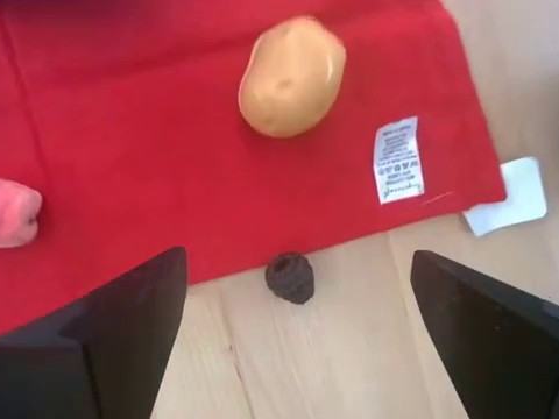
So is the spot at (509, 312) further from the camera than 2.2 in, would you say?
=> Yes
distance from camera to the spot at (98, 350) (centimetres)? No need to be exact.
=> ~6 cm
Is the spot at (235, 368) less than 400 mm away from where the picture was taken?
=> Yes
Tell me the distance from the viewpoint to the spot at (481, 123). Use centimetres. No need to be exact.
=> ~21 cm
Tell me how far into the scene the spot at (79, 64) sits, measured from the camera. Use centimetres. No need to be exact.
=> ~18 cm
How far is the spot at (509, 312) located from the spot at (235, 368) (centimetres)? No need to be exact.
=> ~15 cm
